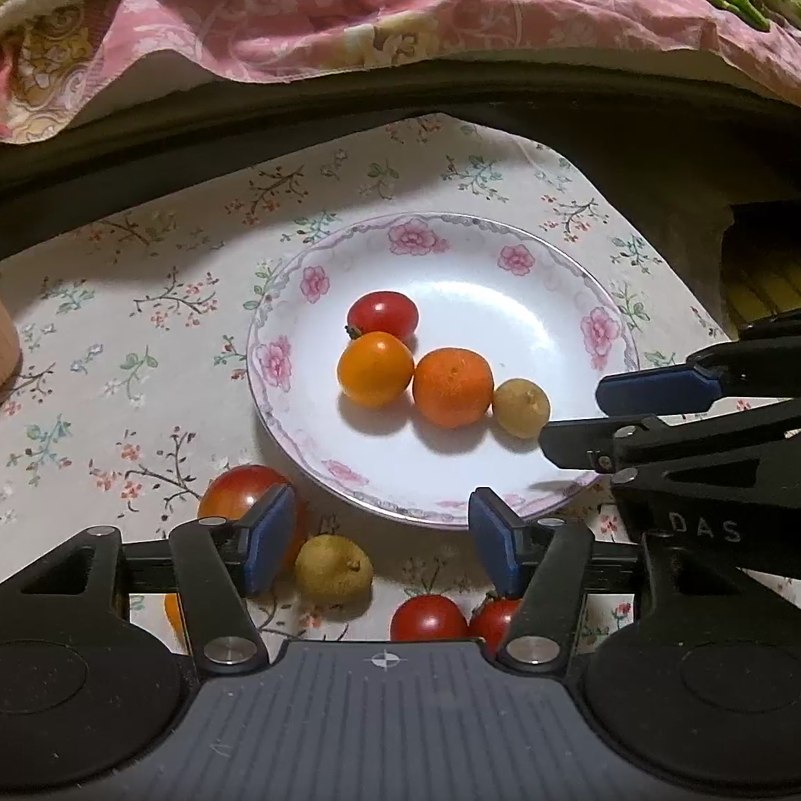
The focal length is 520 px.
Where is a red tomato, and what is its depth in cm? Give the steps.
Position in the image: (384, 316)
Endpoints: (350, 308), (418, 319)
Apparent span = sqrt((418 - 350)**2 + (319 - 308)**2) = 69 px
Real span ~ 3.4 cm
Depth = focal length * real span / apparent span = 520 * 3.4 / 69 = 25.6 cm
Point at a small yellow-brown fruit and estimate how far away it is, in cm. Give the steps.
Position in the image: (521, 407)
Endpoints: (504, 431), (535, 384)
Apparent span = sqrt((535 - 504)**2 + (431 - 384)**2) = 56 px
Real span ~ 2.6 cm
Depth = focal length * real span / apparent span = 520 * 2.6 / 56 = 24.1 cm
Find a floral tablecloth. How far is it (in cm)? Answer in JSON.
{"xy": [110, 342], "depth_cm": 27.2}
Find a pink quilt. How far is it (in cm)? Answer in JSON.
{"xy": [386, 5], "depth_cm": 28.8}
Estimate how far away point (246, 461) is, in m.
0.231
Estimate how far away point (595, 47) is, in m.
0.347
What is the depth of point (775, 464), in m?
0.084
